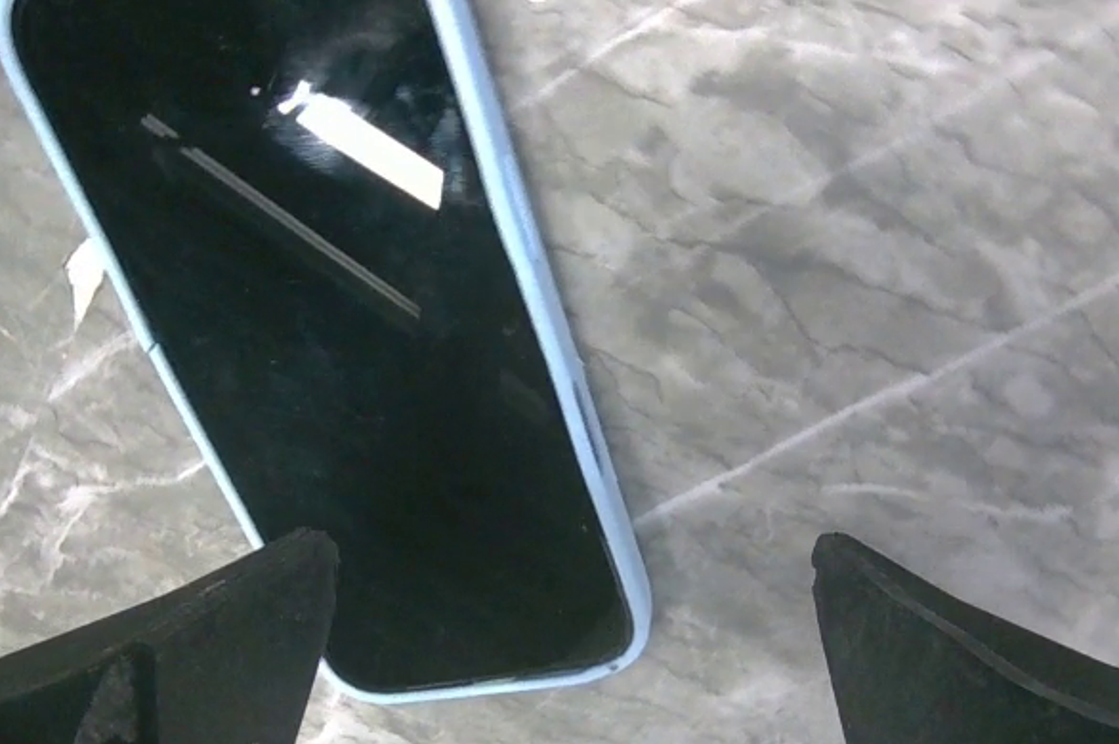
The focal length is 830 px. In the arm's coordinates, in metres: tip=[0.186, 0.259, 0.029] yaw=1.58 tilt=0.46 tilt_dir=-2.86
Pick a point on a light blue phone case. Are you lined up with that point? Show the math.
Light blue phone case: at (604, 474)
Spot straight below the gripper: (581, 508)
Gap right in the image ≈ 0.004 m
Gap up in the image ≈ 0.007 m
Image right, in the arm's axes = (cos(yaw), sin(yaw)) = (cos(1.58), sin(1.58)) = (-0.009, 1.000)
Image up, in the arm's axes = (-sin(yaw), cos(yaw)) = (-1.000, -0.009)
Move = gap right × image right + gap up × image up = 0.004 × (-0.009, 1.000) + 0.007 × (-1.000, -0.009) = (-0.007, 0.004) m
Target = tip + move = (0.186, 0.259) + (-0.007, 0.004) = (0.179, 0.263) m
Distance to move = √((-0.007)² + 0.004²) = 0.008 m
Lined up (within 0.02 m)? 0.008 < 0.02, so yes
